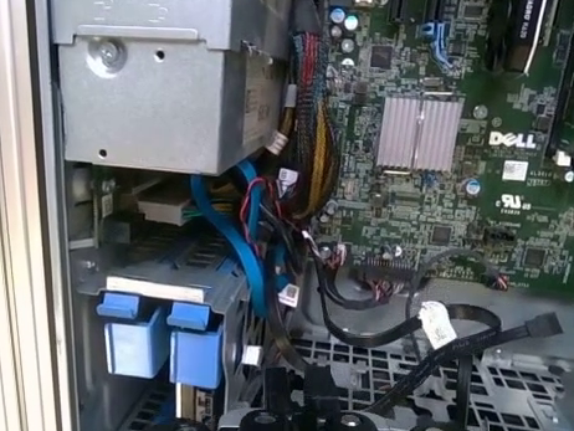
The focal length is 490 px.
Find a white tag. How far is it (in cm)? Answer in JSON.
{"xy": [434, 316], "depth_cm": 22.6}
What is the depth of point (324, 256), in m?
0.329
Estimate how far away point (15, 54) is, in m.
0.176
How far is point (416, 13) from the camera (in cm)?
27.7
